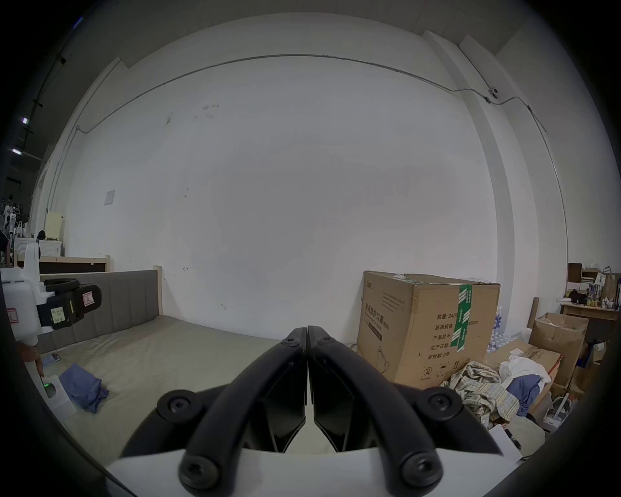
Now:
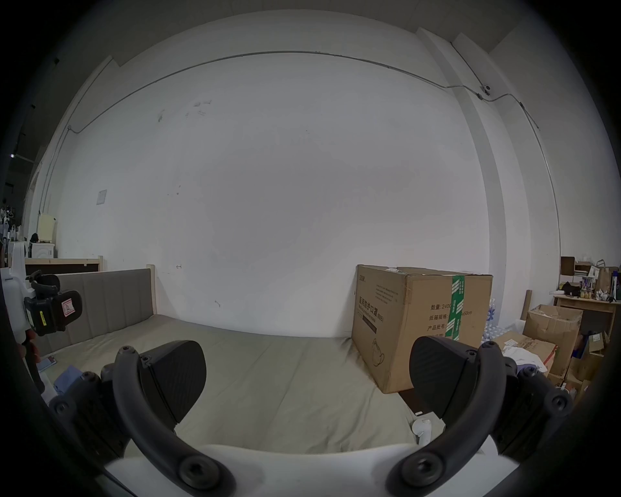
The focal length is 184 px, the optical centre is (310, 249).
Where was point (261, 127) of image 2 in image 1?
[269, 131]
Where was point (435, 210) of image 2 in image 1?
[443, 216]
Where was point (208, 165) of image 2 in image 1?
[216, 168]
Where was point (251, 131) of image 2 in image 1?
[259, 135]
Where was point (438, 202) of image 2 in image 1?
[446, 208]
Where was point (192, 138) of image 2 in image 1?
[200, 142]
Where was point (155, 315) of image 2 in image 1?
[161, 316]
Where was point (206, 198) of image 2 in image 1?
[214, 201]
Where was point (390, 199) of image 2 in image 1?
[398, 205]
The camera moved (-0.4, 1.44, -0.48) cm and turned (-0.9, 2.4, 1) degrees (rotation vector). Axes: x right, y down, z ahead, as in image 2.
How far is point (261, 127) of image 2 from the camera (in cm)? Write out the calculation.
Match in image 1: (269, 131)
Lens distortion: too large to triangulate
Depth by eye: about 117.5 cm
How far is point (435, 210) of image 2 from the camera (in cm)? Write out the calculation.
Match in image 1: (443, 216)
Lens distortion: too large to triangulate
Depth by eye: about 119.4 cm
